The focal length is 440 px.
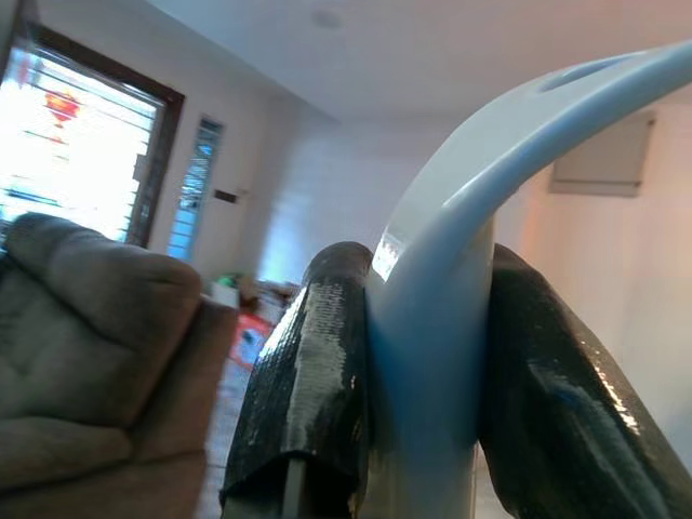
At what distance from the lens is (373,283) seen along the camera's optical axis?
2.70 inches

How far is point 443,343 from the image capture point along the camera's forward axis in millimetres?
65

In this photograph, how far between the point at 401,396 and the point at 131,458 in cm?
106.5

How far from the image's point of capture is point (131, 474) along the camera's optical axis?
92.5cm

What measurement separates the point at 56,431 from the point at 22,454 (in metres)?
0.063

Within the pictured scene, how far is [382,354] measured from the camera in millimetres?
67

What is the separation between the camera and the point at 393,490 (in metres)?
0.073

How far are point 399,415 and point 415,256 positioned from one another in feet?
0.084

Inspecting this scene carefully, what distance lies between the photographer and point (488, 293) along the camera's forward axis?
6.6cm

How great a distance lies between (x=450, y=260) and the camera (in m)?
0.062

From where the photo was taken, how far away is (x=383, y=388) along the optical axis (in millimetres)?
68

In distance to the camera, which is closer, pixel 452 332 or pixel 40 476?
pixel 452 332

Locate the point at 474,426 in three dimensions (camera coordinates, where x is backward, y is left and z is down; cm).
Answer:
(-7.1, -2.1, 2.8)

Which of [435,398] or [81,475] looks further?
[81,475]

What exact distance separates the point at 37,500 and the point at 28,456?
0.085 m

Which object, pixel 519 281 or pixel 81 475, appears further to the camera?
pixel 81 475

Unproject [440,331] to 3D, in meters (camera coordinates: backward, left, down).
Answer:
(-0.065, -0.014, 0.012)

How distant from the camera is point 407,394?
0.068 meters

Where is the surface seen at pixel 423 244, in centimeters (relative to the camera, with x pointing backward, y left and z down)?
(-6.3, -1.1, -0.1)
